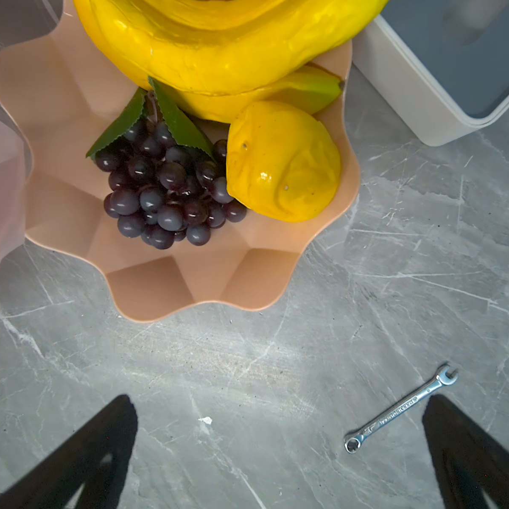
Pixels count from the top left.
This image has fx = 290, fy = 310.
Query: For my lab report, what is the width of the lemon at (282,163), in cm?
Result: ~7.5 centimetres
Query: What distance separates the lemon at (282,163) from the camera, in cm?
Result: ~17.0 centimetres
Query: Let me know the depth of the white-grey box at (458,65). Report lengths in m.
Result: ~0.203 metres
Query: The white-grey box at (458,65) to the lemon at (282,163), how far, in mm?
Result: ~149 millimetres
